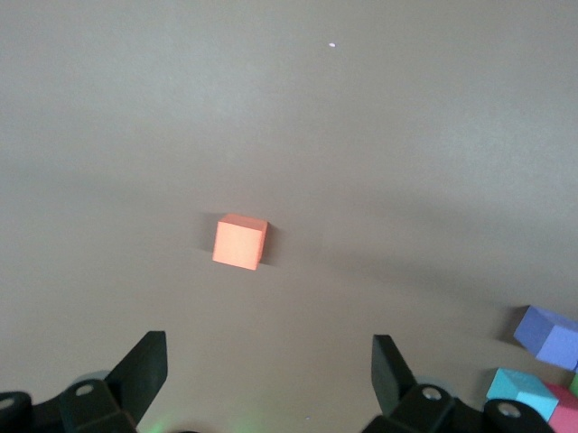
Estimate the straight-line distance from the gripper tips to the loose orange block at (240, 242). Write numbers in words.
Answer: thirteen inches
